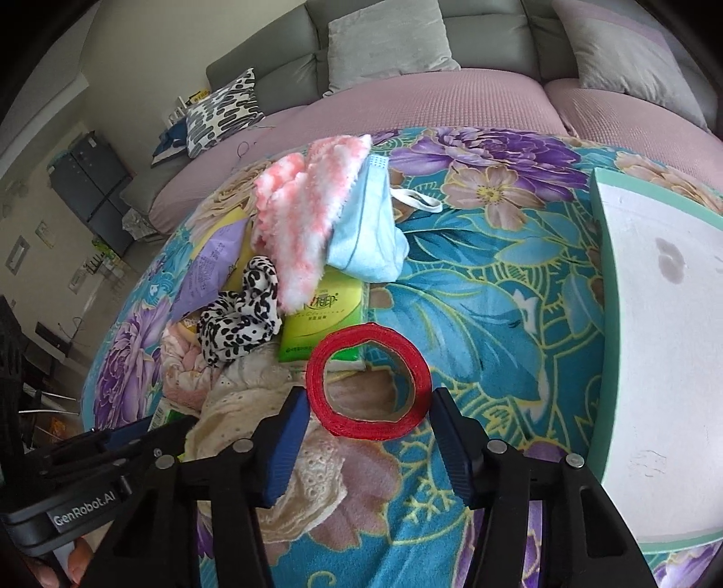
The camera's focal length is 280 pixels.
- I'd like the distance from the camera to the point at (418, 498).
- 108 mm
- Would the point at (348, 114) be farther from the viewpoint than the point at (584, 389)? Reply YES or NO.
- YES
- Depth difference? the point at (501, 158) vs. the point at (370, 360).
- 59 mm
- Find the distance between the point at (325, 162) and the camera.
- 150 mm
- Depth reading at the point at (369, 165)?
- 144 mm
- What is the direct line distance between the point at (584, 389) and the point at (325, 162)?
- 193 mm
